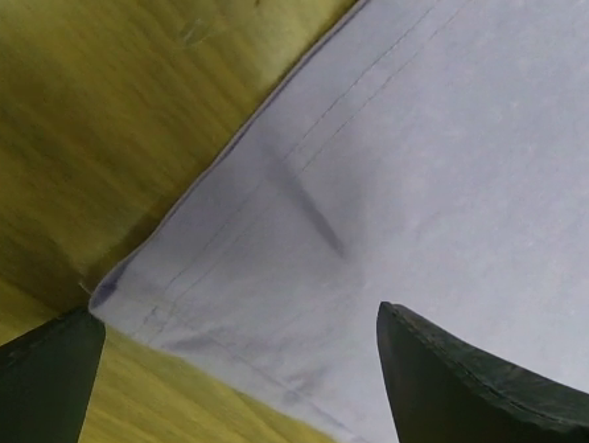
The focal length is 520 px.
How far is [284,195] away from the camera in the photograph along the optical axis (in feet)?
0.474

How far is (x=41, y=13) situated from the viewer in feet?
0.349

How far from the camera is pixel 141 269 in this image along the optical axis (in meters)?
0.142

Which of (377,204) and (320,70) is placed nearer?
(320,70)

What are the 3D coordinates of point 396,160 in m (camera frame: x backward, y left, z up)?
(-0.150, -0.029, 0.017)

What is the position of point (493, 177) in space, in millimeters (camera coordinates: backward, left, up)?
(-163, -61, 13)

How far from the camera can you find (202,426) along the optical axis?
181 millimetres

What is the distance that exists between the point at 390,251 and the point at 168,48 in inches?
3.55

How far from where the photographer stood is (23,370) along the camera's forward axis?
9.6cm

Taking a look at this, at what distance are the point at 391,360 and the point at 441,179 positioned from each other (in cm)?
5.6

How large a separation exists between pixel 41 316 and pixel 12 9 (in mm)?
80

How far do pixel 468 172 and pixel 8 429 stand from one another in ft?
0.448

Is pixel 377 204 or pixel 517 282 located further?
pixel 517 282

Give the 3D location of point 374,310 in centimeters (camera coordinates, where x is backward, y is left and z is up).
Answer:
(-17.6, -2.7, -3.0)

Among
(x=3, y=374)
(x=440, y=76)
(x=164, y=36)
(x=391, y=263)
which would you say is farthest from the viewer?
(x=391, y=263)

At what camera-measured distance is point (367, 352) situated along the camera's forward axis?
0.186 meters

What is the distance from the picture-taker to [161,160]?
0.426ft

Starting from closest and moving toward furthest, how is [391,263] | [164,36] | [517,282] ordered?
[164,36] → [391,263] → [517,282]

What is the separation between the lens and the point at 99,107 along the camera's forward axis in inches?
4.68

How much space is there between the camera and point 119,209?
0.435 ft

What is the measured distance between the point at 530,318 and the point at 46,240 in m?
0.174
